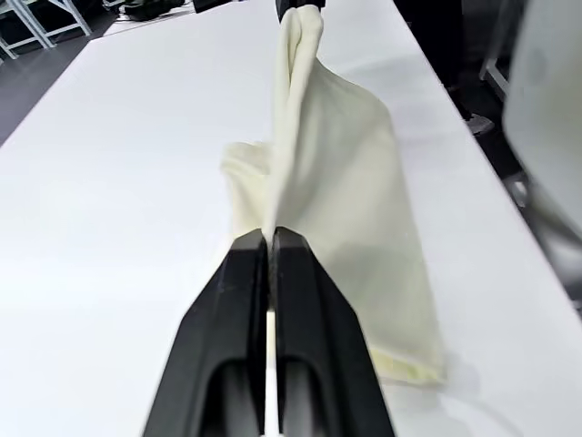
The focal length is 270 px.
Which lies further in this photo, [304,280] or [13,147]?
[13,147]

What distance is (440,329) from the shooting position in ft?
0.597

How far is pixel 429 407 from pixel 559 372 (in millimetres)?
78

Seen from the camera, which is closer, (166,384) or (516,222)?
(166,384)

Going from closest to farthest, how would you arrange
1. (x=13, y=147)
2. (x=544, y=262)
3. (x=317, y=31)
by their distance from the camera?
(x=317, y=31)
(x=544, y=262)
(x=13, y=147)

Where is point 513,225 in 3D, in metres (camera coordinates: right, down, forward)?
(0.178, -0.005, 0.221)

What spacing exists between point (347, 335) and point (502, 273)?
0.638ft

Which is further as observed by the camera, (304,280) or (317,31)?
(317,31)

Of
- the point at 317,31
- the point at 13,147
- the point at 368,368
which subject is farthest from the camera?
the point at 13,147

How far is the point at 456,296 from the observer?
193mm

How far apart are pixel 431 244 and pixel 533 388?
0.105 meters

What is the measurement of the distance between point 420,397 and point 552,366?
7.9 cm

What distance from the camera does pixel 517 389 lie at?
0.518 ft

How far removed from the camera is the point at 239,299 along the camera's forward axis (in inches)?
2.48

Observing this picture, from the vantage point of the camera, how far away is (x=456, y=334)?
18.0 cm

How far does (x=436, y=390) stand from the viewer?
0.166m

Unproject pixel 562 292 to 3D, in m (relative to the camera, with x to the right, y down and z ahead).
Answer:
(0.177, 0.040, 0.178)

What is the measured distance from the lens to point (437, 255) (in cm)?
21.3

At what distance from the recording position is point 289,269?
69mm

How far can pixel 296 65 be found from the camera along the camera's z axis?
128 millimetres

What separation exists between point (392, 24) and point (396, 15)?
0.037 m

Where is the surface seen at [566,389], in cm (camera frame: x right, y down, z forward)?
(15.5, 8.9, 15.2)
